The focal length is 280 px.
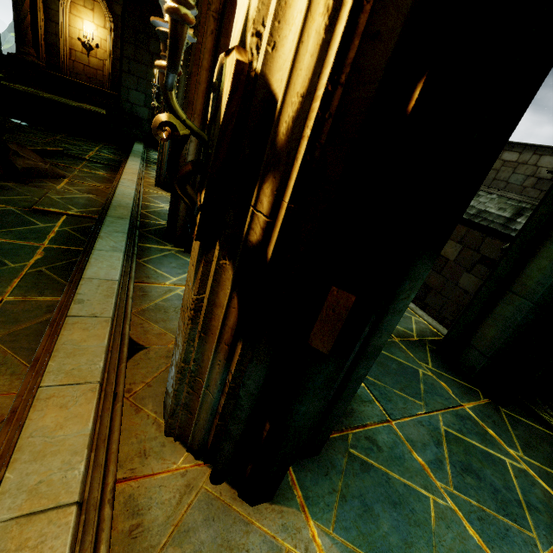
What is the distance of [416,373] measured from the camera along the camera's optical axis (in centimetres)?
293

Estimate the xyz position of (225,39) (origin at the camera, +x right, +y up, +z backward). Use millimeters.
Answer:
(-513, 2409, -2809)

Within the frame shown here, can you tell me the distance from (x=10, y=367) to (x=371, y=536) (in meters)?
2.55

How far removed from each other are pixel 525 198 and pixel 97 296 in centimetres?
1492

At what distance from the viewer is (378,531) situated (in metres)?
1.52

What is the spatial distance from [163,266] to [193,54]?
2.38 meters

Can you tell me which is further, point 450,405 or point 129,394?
point 450,405

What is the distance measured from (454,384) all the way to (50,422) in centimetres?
346

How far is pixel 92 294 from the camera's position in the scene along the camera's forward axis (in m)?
2.30

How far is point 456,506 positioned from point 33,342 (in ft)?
10.7

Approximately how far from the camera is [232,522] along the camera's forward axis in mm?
1364

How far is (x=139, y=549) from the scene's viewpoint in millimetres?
1187

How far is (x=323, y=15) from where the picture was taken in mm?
735

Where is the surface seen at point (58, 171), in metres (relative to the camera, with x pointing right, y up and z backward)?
(-4.57, 2.20, -5.79)

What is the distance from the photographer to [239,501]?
1450mm

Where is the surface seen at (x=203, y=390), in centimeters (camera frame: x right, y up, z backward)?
(-36, -57, -137)

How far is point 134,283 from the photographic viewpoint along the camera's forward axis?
285cm

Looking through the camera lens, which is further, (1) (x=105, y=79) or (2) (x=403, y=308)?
(1) (x=105, y=79)

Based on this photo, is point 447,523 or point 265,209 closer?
point 265,209

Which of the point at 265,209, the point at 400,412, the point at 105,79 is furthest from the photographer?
the point at 105,79

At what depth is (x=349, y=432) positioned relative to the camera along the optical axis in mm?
2035

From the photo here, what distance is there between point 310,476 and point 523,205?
14.0 meters

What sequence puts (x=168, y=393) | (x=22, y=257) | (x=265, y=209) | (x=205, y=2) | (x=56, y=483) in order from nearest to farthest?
(x=265, y=209), (x=56, y=483), (x=168, y=393), (x=205, y=2), (x=22, y=257)
